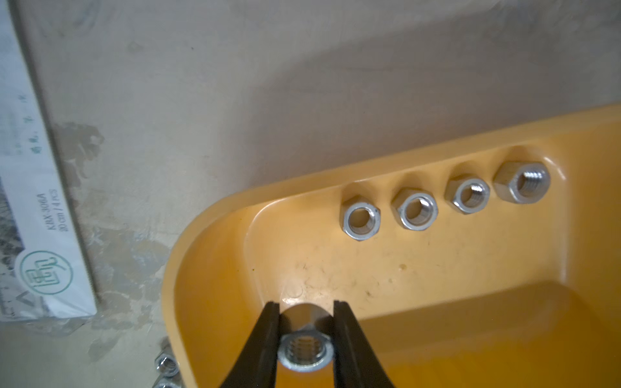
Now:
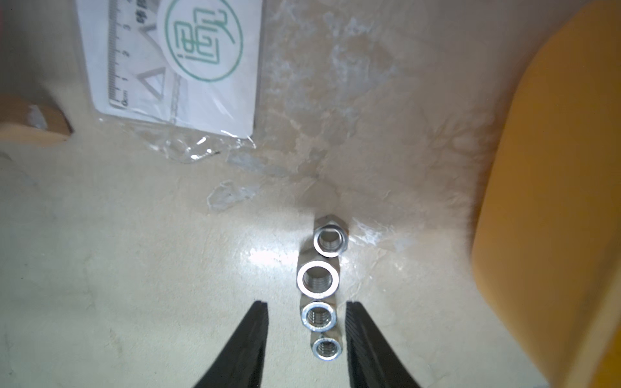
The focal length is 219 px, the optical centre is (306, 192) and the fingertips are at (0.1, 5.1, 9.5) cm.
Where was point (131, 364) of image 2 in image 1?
out of view
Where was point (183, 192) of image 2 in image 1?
[69, 353]
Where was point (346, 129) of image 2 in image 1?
[157, 290]
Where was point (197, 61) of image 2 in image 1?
[46, 285]
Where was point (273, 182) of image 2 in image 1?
[125, 332]
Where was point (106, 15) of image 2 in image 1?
out of view
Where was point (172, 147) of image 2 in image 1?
[53, 329]
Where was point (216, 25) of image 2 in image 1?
[51, 265]
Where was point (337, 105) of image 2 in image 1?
[146, 279]
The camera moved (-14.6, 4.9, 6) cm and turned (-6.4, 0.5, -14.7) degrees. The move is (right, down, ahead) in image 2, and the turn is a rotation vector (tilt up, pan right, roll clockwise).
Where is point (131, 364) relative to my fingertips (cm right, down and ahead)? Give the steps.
Same point in image 1: out of view, so can't triangulate
Estimated depth ≈ 16.6 cm
Right of the camera ≈ -13.4 cm
Down from the camera ≈ 12.3 cm
From the fingertips = (right, down, depth) - fingertips = (-13.4, 12.3, 16.6) - (0.1, 5.1, 9.5) = (-13.5, 7.2, 7.1) cm
Would closing now pinch that exact spot? no
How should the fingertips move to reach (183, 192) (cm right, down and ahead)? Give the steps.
Same point in image 1: (69, 353)
Lens distortion: small
Corrected for the turn = (69, 353) rotated by (6.4, -0.5, 14.7) degrees = (50, 259)
Disparity in x = 50 - 183 = -133 px
Pixels from centre = 50 - 306 = -256 px
Depth = (focal length × move right - pixels from centre × move ahead) / disparity = (219 × (-14.6) - (-256) × 6) / (-133) = (-3197.4 - (-1536)) / (-133) = -1661.4 / (-133) = 12.5 cm
Right of the camera = (x - centre x) × depth / focal length = (183 - 306) × 12.5 / 219 = -7.0 cm
Down from the camera = (y - centre y) × depth / focal length = (192 - 192) × 12.5 / 219 = 0.0 cm
From the fingertips = (right, down, depth) - fingertips = (-7.0, 0.0, 12.5) - (0.1, 5.1, 9.5) = (-7.1, -5.1, 3.0) cm
Would closing now pinch that exact spot? no
